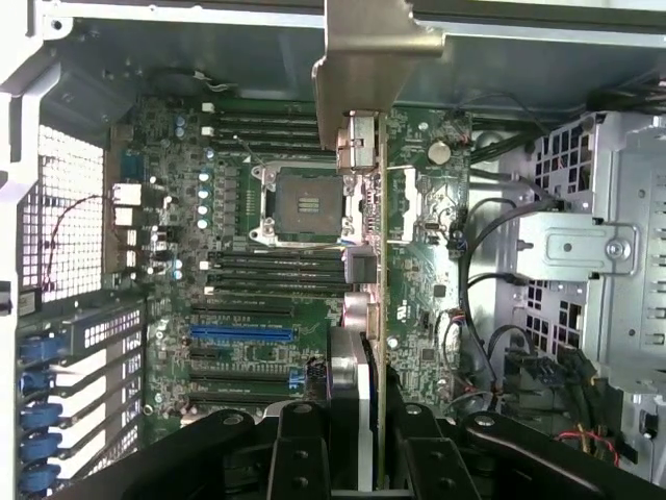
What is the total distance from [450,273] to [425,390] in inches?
4.27

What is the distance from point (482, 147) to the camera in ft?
1.23

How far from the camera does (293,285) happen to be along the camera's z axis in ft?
1.20

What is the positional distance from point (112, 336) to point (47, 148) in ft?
0.46

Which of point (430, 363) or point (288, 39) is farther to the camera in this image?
point (430, 363)

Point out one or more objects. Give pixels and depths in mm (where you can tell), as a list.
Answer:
- drive cage (593, 251): 289 mm
- loose cables (464, 279)
- motherboard (260, 344): 369 mm
- gpu (381, 293)
- CPU socket (302, 204): 362 mm

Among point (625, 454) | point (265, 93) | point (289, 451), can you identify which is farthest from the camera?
point (265, 93)

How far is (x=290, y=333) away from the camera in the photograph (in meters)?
0.36

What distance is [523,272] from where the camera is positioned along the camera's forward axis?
29.0 cm

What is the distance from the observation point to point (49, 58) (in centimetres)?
22.2

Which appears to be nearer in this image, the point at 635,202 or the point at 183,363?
the point at 635,202

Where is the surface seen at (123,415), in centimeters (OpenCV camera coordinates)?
(-17.1, 13.2, 33.3)

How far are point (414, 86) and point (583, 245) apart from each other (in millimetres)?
172

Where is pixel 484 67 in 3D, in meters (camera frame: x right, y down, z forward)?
(0.100, -0.123, 0.268)

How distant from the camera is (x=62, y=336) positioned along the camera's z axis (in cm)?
25.6

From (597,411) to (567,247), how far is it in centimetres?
11.9

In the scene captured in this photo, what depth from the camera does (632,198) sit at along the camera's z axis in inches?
11.36

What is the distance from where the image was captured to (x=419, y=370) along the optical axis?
37.2 cm
